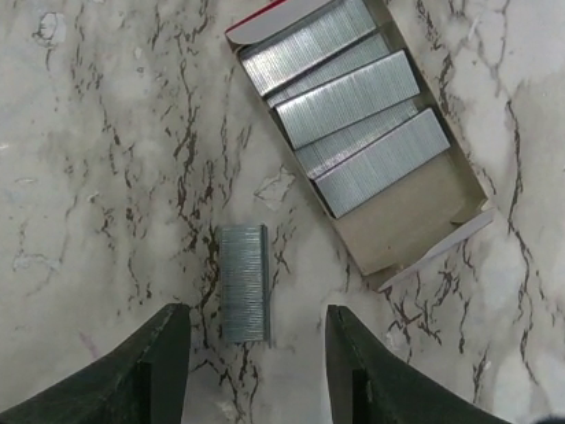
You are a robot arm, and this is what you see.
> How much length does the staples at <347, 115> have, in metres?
0.036 m
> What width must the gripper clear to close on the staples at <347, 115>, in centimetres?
1.2 cm
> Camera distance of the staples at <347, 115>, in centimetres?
15.2 cm
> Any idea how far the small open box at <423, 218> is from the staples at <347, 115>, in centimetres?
3.6 cm
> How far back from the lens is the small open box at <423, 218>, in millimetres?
164 mm
